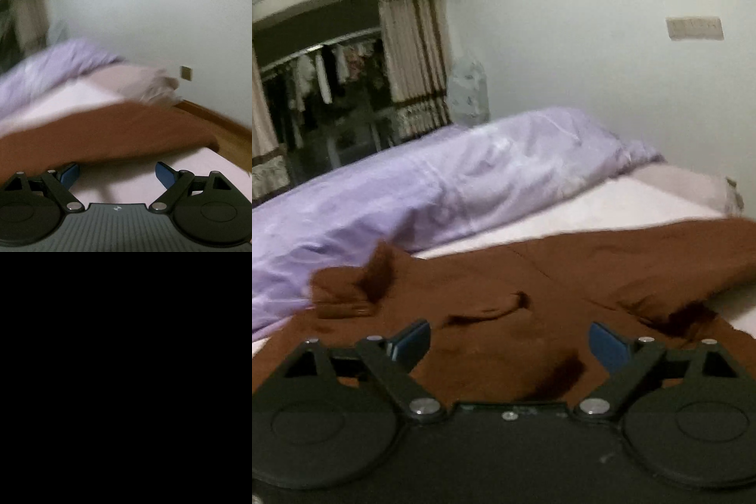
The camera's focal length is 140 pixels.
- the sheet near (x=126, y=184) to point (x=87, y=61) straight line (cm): 49
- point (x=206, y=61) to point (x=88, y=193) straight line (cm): 87
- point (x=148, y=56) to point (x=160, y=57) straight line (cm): 11
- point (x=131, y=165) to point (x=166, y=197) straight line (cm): 11
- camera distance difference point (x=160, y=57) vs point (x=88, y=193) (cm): 78
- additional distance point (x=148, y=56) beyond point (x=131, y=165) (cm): 84
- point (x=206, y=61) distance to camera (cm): 69
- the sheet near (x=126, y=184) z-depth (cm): 15
